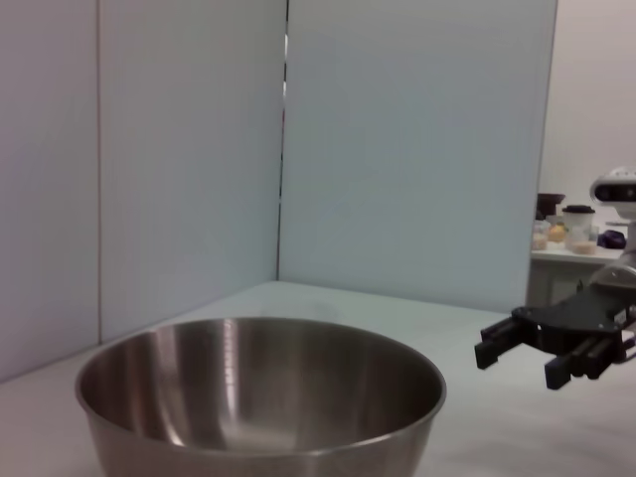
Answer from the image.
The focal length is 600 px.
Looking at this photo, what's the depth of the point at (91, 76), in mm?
623 millimetres.
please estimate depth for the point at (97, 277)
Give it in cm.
Around 65 centimetres.
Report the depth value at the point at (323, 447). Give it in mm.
453 millimetres, roughly.
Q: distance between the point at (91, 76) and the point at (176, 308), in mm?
Estimated: 307 millimetres.
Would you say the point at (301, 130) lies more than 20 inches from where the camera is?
Yes
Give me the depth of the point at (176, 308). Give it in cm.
Looks like 78 centimetres.
